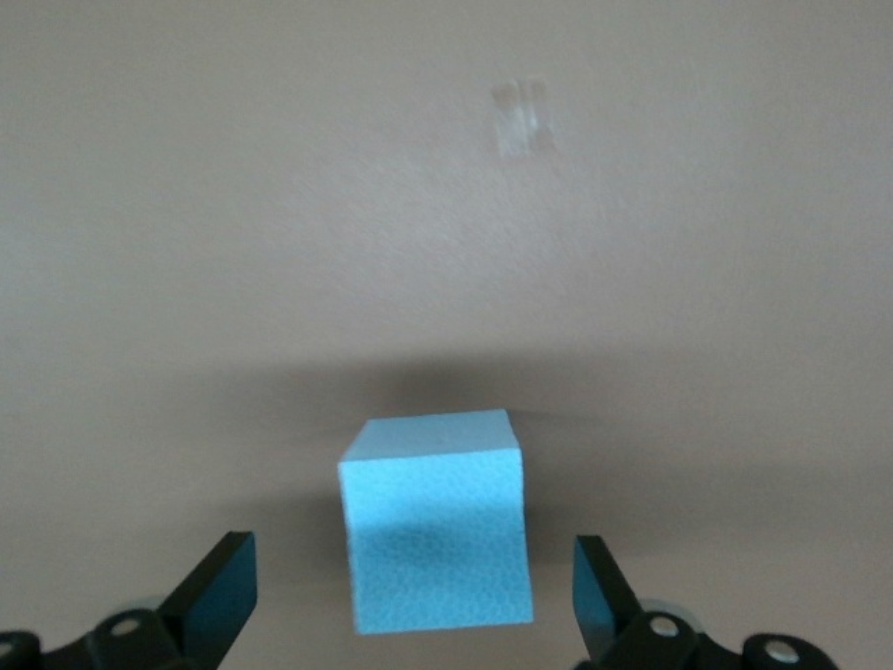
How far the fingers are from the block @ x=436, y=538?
Approximately 0.6 centimeters
